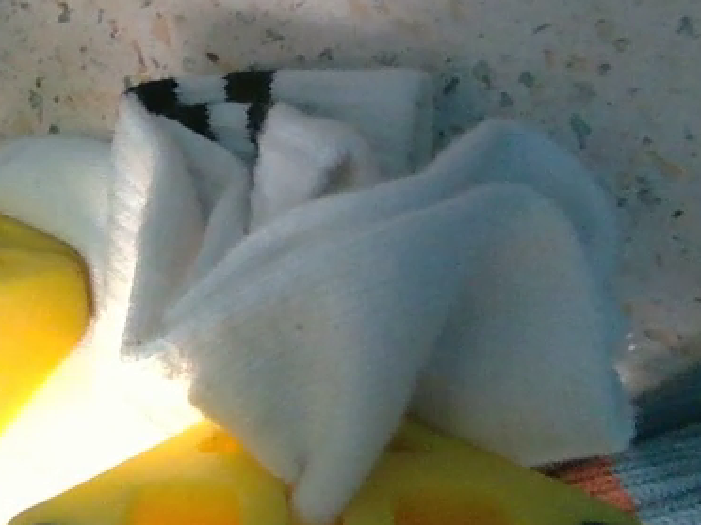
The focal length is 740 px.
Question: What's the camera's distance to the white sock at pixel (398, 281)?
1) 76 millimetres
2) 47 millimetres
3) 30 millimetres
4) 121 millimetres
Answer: 1

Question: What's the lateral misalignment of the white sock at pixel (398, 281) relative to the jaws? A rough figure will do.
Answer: Right 8 millimetres

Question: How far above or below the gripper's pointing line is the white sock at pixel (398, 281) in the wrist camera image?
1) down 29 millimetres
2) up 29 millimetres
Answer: 2

